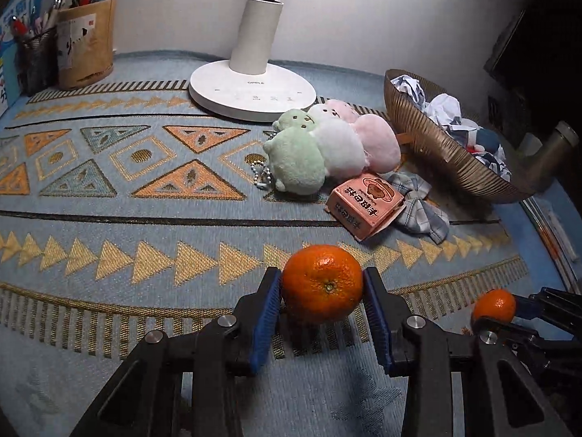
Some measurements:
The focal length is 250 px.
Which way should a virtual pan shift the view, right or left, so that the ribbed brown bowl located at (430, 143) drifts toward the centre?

Right.

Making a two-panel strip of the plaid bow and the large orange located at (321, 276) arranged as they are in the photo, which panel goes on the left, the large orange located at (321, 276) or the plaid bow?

The large orange.

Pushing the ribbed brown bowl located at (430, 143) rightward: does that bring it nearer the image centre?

No.

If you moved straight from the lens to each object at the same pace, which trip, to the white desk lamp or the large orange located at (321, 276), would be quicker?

The large orange.

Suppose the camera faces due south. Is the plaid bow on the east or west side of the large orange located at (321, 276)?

West.

